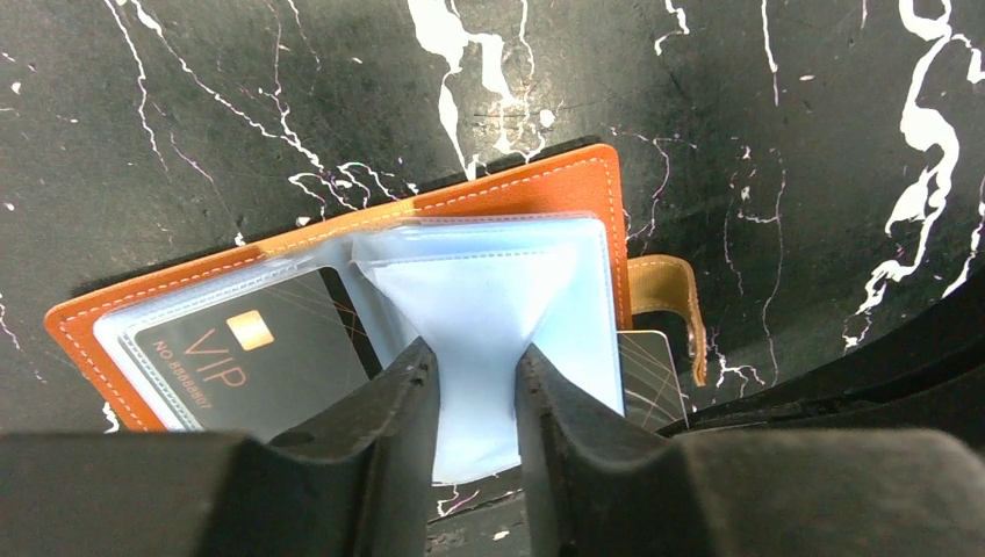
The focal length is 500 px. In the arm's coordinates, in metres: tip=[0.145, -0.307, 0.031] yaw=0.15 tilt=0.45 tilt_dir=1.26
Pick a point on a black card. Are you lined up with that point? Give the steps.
Black card: pixel (268, 354)
Going straight down, the gripper lands at: (475, 342)
Error right in the image: about -0.060 m
Error up in the image: about 0.000 m
Image right, in the arm's axes = (cos(yaw), sin(yaw)) = (cos(0.15), sin(0.15)) = (0.989, 0.149)
Image up, in the arm's axes = (-sin(yaw), cos(yaw)) = (-0.149, 0.989)
Move = error right * image right + error up * image up = -0.060 * (0.989, 0.149) + 0.000 * (-0.149, 0.989) = (-0.059, -0.009) m
Target = tip + move = (0.145, -0.307) + (-0.059, -0.009) = (0.086, -0.316) m
Length of the move = sqrt((-0.059)^2 + (-0.009)^2) = 0.060 m
Lined up (within 0.02 m)? 0.060 >= 0.02, so no
